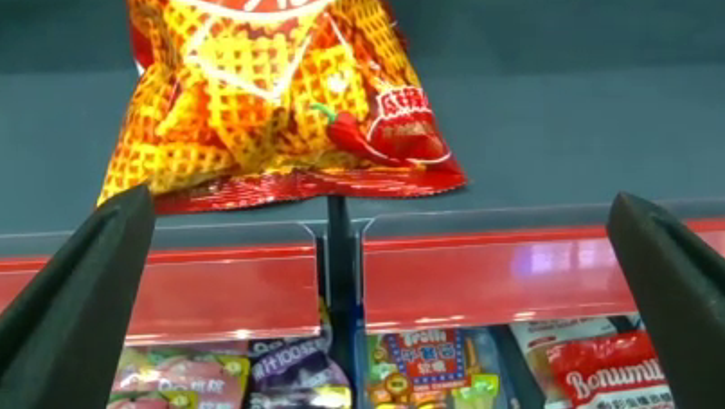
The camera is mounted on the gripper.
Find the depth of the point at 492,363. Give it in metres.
0.601 metres

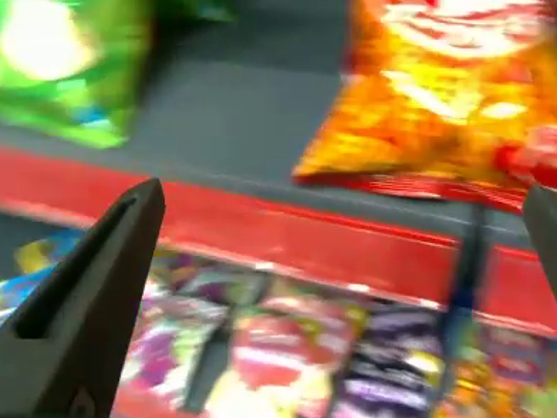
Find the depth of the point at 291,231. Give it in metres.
0.252 metres

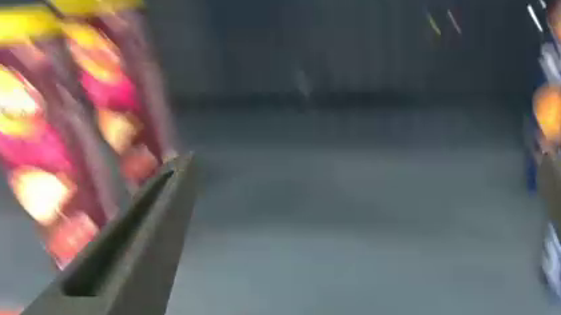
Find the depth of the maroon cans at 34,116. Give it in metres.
0.307 metres

